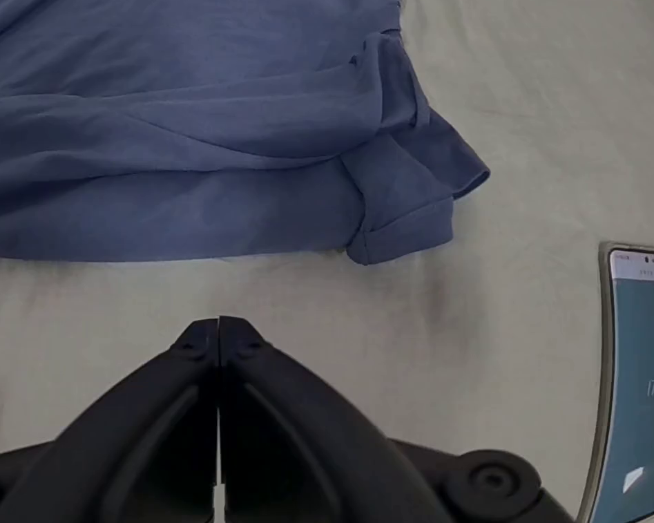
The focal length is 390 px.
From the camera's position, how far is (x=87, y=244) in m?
0.167

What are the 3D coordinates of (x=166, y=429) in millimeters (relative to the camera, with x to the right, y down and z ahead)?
(-29, 35, 70)

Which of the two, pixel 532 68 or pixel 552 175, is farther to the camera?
pixel 532 68

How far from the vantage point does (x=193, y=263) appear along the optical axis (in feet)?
0.580

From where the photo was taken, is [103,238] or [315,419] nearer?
[315,419]

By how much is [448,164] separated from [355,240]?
63 mm

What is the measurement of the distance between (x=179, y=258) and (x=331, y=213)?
0.245ft

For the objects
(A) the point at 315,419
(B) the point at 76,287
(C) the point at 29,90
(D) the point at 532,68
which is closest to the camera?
(A) the point at 315,419

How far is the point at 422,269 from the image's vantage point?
19.0cm

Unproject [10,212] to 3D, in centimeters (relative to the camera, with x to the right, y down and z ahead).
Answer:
(-16.5, -1.8, 16.0)

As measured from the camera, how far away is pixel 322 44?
8.87 inches

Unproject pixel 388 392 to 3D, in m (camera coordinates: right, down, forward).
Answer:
(0.029, 0.058, 0.172)

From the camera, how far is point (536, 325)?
18.9 cm

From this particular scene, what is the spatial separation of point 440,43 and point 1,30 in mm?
347

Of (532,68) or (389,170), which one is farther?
(532,68)

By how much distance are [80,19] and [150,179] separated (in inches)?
6.71

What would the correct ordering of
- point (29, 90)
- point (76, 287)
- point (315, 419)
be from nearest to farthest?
point (315, 419) < point (76, 287) < point (29, 90)

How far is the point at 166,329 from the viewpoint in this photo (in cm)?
16.6

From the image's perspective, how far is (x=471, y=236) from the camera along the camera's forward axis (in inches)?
7.81

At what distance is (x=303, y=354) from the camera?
0.172 meters

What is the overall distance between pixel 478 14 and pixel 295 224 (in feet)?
0.759

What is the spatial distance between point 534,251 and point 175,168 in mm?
193

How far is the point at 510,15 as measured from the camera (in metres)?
0.264
